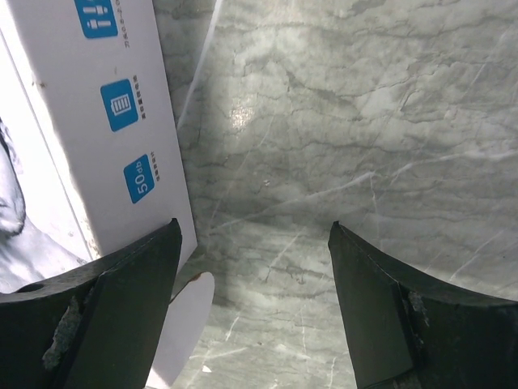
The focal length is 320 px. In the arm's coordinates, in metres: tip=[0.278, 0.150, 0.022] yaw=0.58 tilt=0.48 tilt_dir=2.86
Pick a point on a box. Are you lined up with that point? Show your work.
Box: at (92, 170)
Going straight down, the gripper lands at: (262, 218)
Gap right in the picture ≈ -0.038 m
Gap up in the picture ≈ 0.046 m
Picture right, in the arm's axes = (cos(yaw), sin(yaw)) = (cos(0.58), sin(0.58)) = (0.836, 0.548)
Picture up, in the arm's axes = (-sin(yaw), cos(yaw)) = (-0.548, 0.836)
Move = gap right × picture right + gap up × picture up = -0.038 × (0.836, 0.548) + 0.046 × (-0.548, 0.836) = (-0.057, 0.018) m
New position = tip + move = (0.278, 0.150) + (-0.057, 0.018) = (0.221, 0.168) m
Length of the move = √((-0.057)² + 0.018²) = 0.060 m
Lined up (within 0.02 m)? 0.060 ≥ 0.02, so no
